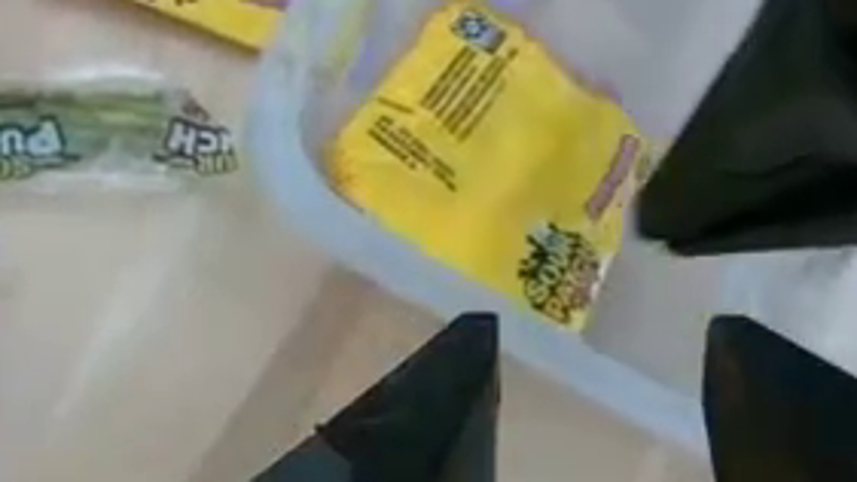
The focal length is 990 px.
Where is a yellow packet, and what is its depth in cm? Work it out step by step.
Pixel: (486, 154)
Edges: (387, 77), (618, 242)
Size in pixels = √((618 - 387)² + (242 - 77)²) = 284 px
Actual size ≈ 7.7 cm
Depth = focal length × actual size / size in pixels = 990 × 7.7 / 284 = 26.8 cm
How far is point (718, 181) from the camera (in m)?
0.190
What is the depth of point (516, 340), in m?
0.257
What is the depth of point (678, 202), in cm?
20.1
